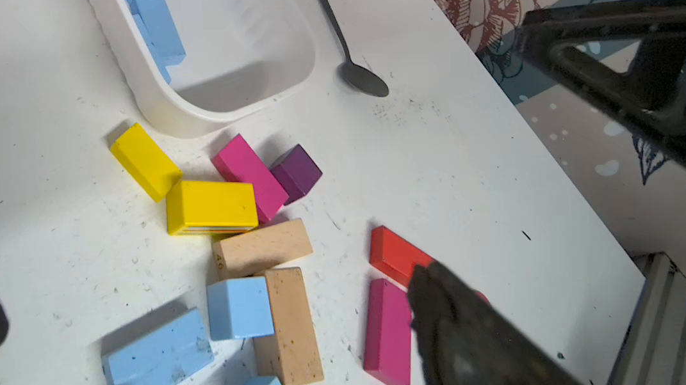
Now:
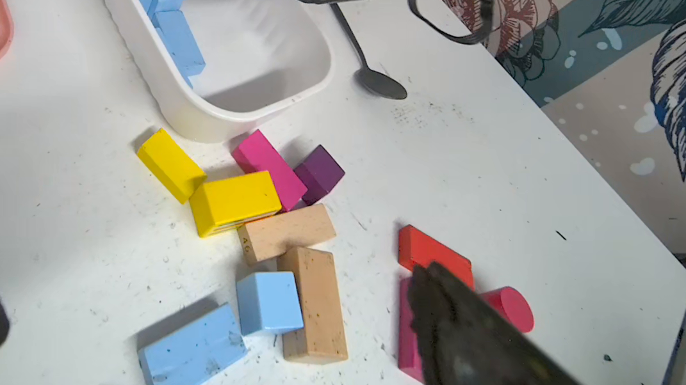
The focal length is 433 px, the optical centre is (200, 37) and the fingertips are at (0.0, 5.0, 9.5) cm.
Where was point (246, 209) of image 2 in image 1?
[223, 218]
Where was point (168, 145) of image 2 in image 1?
[143, 141]
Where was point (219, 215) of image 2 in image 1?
[192, 216]
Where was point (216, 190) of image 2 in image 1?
[192, 192]
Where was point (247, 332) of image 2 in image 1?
[216, 338]
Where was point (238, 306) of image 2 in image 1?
[207, 310]
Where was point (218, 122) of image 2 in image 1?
[196, 120]
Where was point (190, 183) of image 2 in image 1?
[164, 181]
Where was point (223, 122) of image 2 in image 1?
[201, 121]
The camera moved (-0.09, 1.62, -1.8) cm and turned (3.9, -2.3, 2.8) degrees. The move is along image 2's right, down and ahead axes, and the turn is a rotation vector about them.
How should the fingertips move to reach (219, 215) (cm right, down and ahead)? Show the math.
Same point in image 1: (192, 216)
Lens distortion: small
With the camera's turn undone = (192, 216) rotated by (-3.9, 2.3, -2.8) degrees = (219, 251)
Disparity in y = 251 − 215 = 36 px
Pixels from centre = 251 − 37 = 214 px
Depth = (focal length × move down − pixels from centre × move ahead) / disparity = (433 × 1.62 − 214 × (-1.8)) / 36 = (701.46 − (-385.2)) / 36 = 1086.66 / 36 = 30.2 cm
Right of the camera ≈ 1.3 cm
Down from the camera ≈ 11.7 cm
From the fingertips = (right, down, depth) − fingertips = (1.3, 11.7, 30.2) − (0.0, 5.0, 9.5) = (1.3, 6.7, 20.7) cm
If I closed now, would that point be between the fingertips? no
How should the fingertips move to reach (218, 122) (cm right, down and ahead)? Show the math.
Same point in image 1: (196, 120)
Lens distortion: small
With the camera's turn undone = (196, 120) rotated by (-3.9, 2.3, -2.8) degrees = (218, 151)
Disparity in y = 151 − 122 = 29 px
Pixels from centre = 151 − 37 = 114 px
Depth = (focal length × move down − pixels from centre × move ahead) / disparity = (433 × 1.62 − 114 × (-1.8)) / 29 = (701.46 − (-205.2)) / 29 = 906.66 / 29 = 31.3 cm
Right of the camera ≈ 1.3 cm
Down from the camera ≈ 5.7 cm
From the fingertips = (right, down, depth) − fingertips = (1.3, 5.7, 31.3) − (0.0, 5.0, 9.5) = (1.3, 0.7, 21.8) cm
If I closed now, would that point be between the fingertips? no
